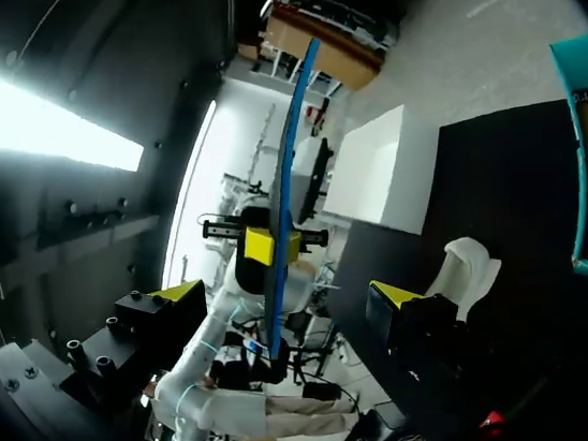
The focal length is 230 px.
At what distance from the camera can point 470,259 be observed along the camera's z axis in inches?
10.64

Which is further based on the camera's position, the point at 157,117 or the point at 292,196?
the point at 157,117

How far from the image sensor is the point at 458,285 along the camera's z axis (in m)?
0.306

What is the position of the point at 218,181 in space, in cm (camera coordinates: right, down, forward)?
(-164.2, -82.7, 469.8)

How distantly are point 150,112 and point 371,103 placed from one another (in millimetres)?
3775

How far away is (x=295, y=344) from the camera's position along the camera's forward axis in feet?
6.987

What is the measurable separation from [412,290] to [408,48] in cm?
284.7

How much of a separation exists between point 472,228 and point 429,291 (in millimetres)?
171

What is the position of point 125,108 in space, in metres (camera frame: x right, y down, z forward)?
(-2.533, -1.623, 2.392)

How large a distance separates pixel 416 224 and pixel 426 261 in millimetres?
94

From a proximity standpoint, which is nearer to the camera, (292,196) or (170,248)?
(292,196)

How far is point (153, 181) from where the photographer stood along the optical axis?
4.426 metres

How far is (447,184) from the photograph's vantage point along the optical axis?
451 millimetres

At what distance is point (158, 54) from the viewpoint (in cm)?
244.5

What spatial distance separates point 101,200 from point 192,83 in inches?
132.44

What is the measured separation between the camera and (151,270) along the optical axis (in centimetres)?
472.3

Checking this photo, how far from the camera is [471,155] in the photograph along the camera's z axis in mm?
385

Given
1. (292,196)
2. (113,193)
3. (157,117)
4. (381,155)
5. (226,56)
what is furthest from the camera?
(226,56)

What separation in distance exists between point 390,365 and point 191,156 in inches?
195.26

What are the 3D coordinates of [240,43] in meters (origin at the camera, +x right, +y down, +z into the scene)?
(-1.078, -3.612, 3.529)

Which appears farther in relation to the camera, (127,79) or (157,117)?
(157,117)

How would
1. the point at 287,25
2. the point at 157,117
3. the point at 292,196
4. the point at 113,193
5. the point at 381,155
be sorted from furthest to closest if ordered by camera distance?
the point at 157,117 → the point at 113,193 → the point at 287,25 → the point at 292,196 → the point at 381,155

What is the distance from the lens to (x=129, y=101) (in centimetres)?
241.6
